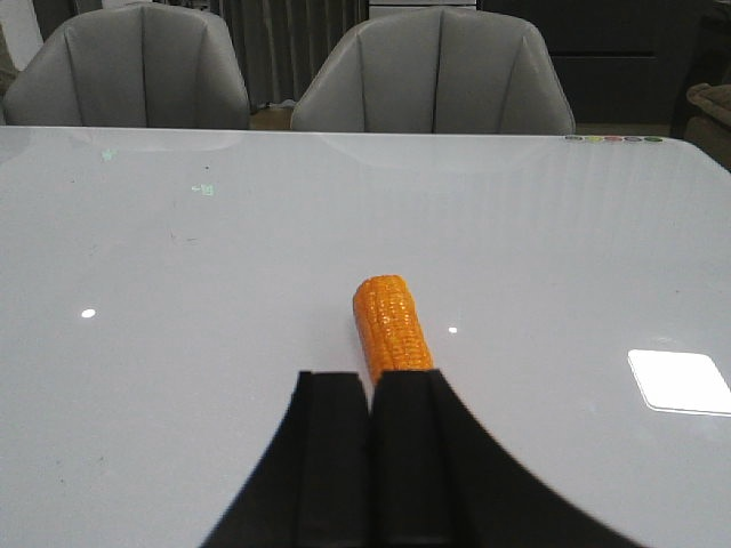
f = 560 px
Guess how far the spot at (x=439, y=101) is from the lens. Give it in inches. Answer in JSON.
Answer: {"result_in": 39.8}
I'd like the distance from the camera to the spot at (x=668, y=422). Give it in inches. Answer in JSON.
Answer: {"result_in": 13.4}
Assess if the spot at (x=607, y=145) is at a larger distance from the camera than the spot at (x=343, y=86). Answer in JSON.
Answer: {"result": false}
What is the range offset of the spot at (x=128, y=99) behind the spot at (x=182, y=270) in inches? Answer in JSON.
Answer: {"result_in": 26.4}
